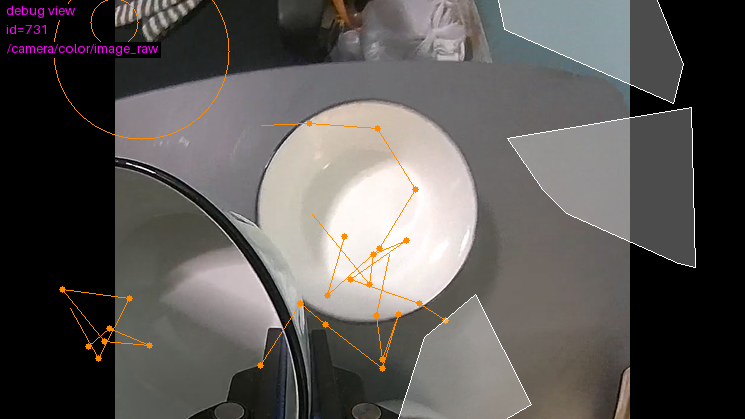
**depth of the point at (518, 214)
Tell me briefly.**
It's about 24.2 cm away.

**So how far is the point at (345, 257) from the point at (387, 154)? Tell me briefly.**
They're about 6.9 cm apart.

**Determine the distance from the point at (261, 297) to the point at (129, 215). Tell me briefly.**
They're about 6.0 cm apart.

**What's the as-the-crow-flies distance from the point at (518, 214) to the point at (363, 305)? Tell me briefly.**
It's about 12.7 cm.

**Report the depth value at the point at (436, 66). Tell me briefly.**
It's 24.9 cm away.

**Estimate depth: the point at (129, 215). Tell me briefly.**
I'd say 11.4 cm.

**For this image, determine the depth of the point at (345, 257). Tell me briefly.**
Estimated at 22.9 cm.

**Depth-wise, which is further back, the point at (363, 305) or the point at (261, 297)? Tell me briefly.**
It's the point at (363, 305).

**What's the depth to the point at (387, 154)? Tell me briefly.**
It's roughly 22.2 cm from the lens.

